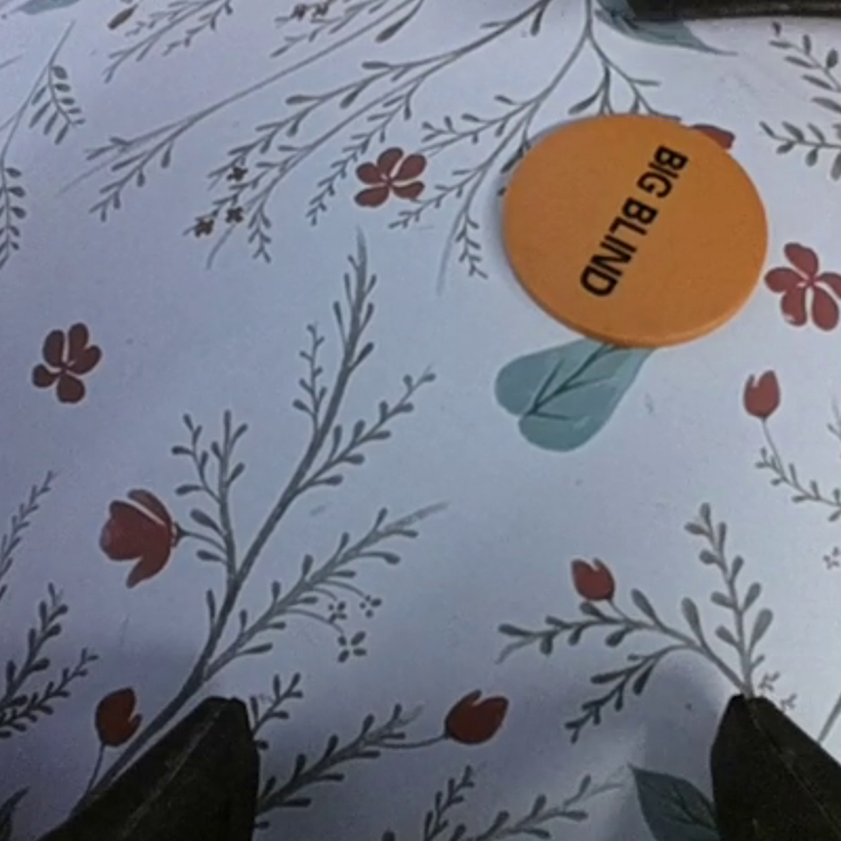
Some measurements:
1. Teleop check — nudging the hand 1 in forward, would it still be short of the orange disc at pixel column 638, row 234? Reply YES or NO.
YES
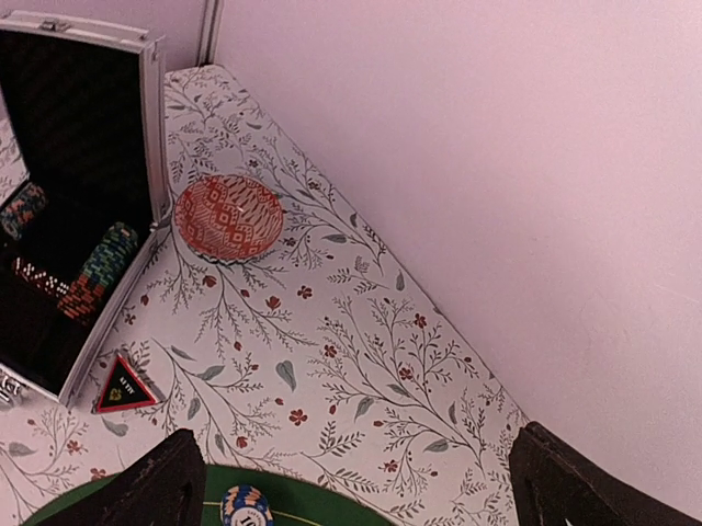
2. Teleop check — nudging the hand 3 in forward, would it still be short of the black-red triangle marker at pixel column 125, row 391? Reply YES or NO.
YES
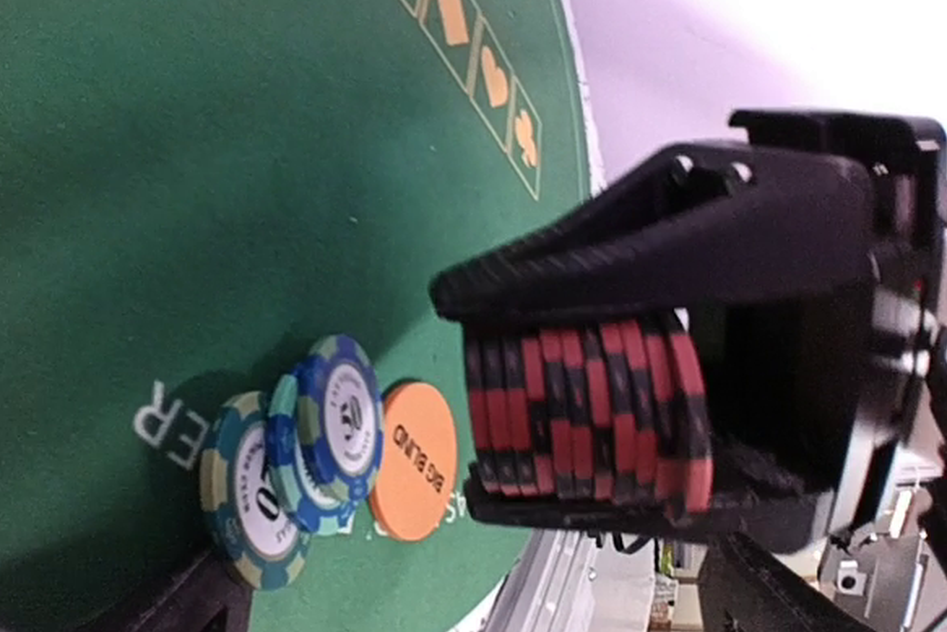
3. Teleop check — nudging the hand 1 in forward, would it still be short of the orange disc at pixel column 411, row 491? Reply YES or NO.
YES
